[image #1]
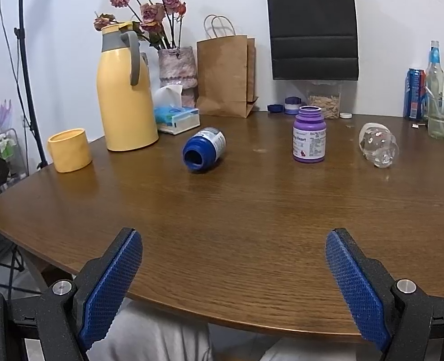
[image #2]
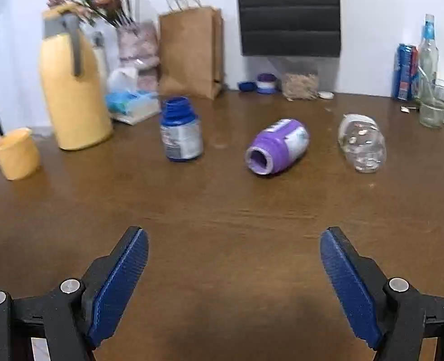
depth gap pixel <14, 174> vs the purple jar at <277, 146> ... 2.9 in
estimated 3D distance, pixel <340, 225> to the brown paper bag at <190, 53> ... 24.6 in
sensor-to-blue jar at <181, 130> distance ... 16.9 in
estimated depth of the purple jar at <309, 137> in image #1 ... 18.8 in
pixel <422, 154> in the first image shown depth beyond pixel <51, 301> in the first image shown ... 16.4 in
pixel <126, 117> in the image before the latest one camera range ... 24.0 in
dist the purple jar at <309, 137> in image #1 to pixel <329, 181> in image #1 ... 3.6 in
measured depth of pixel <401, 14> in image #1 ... 24.3 in
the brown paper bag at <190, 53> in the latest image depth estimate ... 28.3 in
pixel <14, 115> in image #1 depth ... 58.3 in
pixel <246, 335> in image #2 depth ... 8.3 in
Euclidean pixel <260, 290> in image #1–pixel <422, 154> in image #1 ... 19.0 in
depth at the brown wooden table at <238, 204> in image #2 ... 14.1 in
